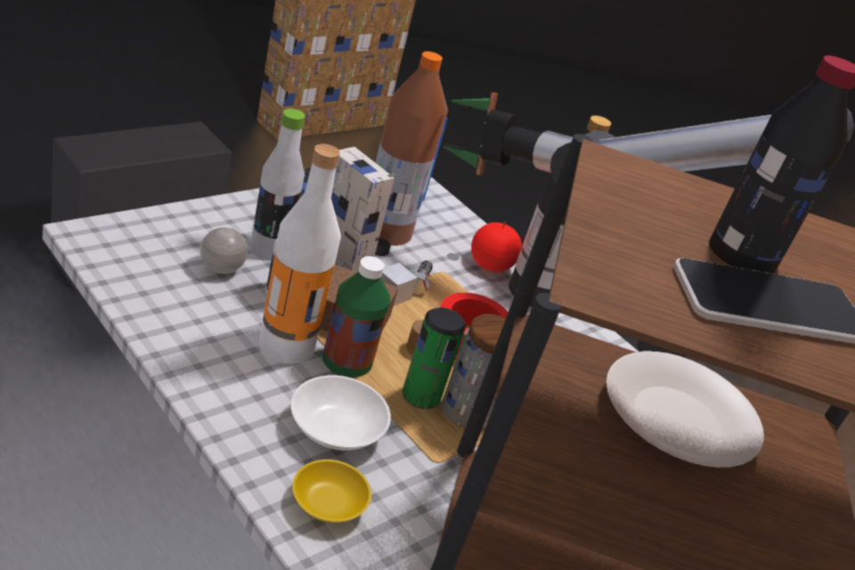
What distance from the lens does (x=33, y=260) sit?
8.346 feet

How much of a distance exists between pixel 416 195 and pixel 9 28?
2.738 m

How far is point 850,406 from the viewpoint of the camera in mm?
685

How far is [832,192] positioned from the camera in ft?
13.967

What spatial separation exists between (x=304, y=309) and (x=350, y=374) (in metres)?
0.115

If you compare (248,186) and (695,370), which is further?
(248,186)

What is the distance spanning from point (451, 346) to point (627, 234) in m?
0.416

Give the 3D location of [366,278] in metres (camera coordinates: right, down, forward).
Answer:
(-0.076, -0.008, 1.189)

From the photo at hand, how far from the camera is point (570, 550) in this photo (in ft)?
3.600

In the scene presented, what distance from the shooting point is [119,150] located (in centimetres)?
239.6

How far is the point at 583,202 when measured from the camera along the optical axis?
2.732ft

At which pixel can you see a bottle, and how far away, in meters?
(303, 267), 1.161 meters

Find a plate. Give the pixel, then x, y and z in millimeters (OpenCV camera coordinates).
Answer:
(685, 409), at (269, 130, 991)

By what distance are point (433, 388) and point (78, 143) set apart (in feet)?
5.024

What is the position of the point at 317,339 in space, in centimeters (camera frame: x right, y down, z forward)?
(-15.1, 7.5, 130.5)

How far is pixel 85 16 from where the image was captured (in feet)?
12.595

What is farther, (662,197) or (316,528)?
(316,528)

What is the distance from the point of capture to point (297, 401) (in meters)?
1.163

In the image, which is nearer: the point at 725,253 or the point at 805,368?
the point at 805,368
